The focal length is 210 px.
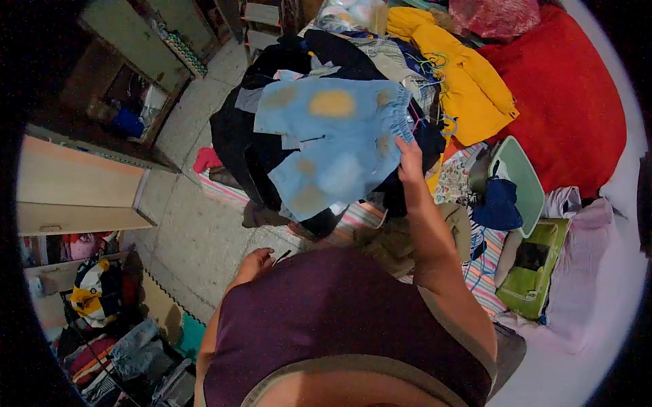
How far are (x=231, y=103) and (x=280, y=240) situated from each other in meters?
0.877

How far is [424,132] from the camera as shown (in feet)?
1.824

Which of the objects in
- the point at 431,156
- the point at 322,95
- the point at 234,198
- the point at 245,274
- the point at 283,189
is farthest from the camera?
the point at 234,198

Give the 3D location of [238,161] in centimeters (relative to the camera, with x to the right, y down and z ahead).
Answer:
(-37.4, -16.4, 73.3)

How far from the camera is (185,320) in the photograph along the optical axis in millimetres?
1135

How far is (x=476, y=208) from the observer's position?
0.773 meters

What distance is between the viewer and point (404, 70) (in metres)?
0.545

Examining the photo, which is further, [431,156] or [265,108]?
[265,108]

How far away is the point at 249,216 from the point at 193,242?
0.719 m

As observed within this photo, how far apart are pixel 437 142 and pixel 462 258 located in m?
0.555

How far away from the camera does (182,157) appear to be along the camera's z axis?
1.254 meters

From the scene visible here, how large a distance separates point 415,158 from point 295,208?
47.6 centimetres

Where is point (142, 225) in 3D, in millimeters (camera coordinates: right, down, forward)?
(-1585, 172, 1156)

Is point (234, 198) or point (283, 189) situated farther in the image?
point (234, 198)

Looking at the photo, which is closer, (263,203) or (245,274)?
(245,274)

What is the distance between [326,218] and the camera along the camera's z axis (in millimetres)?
798

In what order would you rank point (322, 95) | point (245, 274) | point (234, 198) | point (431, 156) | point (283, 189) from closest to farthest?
point (245, 274) < point (431, 156) < point (322, 95) < point (283, 189) < point (234, 198)

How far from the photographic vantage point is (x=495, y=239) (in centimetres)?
87.6

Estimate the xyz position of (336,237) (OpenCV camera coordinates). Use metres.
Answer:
(0.002, 0.133, 0.830)

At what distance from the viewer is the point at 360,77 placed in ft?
1.967

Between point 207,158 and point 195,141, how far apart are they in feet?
2.779

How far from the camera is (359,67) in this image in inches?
23.84

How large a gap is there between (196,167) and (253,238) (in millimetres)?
665
